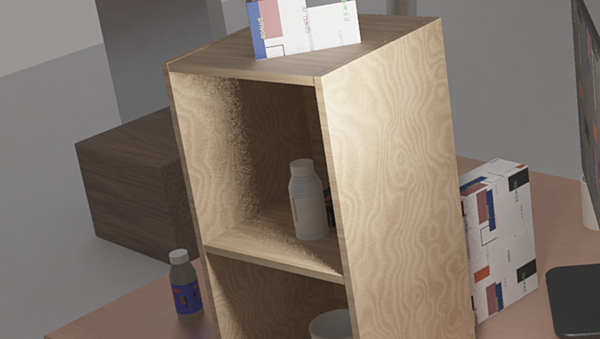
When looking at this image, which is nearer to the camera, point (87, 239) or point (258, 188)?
point (258, 188)

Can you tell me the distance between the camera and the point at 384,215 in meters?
1.384

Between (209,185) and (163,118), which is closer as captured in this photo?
(209,185)

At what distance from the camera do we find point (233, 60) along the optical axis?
4.539 feet

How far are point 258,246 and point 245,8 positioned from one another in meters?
5.727

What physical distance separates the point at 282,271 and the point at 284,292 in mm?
31

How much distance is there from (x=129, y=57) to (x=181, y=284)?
8.255 feet

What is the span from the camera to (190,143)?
4.804 ft

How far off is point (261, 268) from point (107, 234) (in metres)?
2.417

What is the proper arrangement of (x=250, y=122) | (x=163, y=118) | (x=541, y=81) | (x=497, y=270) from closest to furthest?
(x=250, y=122) < (x=497, y=270) < (x=163, y=118) < (x=541, y=81)

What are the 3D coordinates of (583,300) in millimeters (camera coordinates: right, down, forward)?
(428, 198, 1722)

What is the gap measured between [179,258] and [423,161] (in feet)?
1.813

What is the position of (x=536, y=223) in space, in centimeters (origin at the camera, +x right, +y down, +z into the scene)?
(41.9, 9.6, 202.0)

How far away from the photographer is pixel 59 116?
5493 mm

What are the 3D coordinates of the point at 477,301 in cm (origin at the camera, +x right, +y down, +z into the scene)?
(26.7, 19.9, 171.1)

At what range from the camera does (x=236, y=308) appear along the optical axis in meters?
1.571

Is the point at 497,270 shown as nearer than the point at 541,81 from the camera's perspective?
Yes

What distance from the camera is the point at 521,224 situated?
5.721 ft

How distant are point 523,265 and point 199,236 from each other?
548 millimetres

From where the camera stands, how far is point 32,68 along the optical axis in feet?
21.239

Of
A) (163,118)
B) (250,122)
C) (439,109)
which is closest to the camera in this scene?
(439,109)

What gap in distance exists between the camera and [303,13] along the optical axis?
1.352m

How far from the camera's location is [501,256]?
1726 mm
